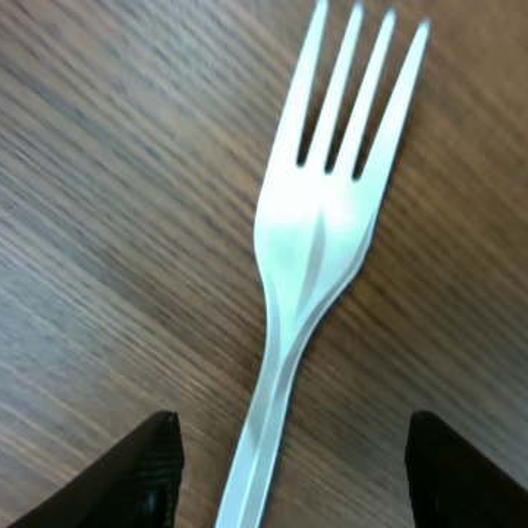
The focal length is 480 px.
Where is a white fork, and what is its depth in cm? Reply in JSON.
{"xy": [319, 206], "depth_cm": 10.7}
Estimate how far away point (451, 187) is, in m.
0.110
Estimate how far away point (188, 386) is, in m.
0.120
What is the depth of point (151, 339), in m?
0.117
